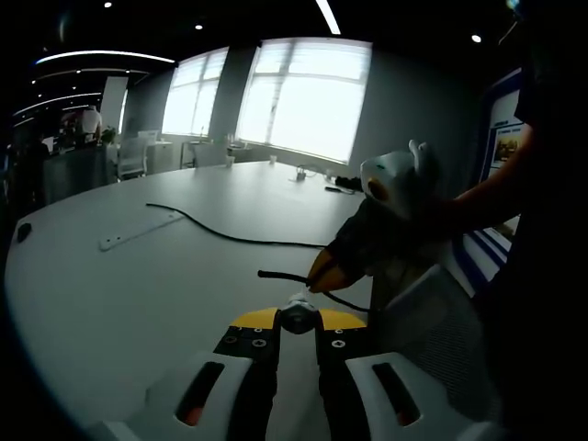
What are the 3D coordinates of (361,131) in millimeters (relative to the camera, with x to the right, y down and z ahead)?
(779, -1108, 2086)

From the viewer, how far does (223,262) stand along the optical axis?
15.89 inches

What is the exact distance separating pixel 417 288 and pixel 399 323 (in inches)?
2.73

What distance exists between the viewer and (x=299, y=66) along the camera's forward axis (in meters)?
2.170

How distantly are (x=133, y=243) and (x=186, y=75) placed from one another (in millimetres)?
4887

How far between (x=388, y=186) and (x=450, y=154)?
7.727ft

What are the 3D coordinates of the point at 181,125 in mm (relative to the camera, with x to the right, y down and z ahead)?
(-2577, -2179, 3374)

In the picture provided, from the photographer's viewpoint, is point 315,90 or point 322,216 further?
point 315,90

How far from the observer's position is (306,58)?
2.075 metres

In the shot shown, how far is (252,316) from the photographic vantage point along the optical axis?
98 millimetres

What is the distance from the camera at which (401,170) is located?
155 millimetres

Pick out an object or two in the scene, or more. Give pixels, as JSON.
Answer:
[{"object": "cable gland", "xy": [297, 312]}]

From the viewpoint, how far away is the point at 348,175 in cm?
233.4

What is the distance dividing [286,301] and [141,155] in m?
3.268

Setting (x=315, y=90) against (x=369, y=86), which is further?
(x=315, y=90)

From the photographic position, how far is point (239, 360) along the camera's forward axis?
0.057 meters

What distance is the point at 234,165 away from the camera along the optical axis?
1495 millimetres

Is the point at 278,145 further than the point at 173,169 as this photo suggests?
No
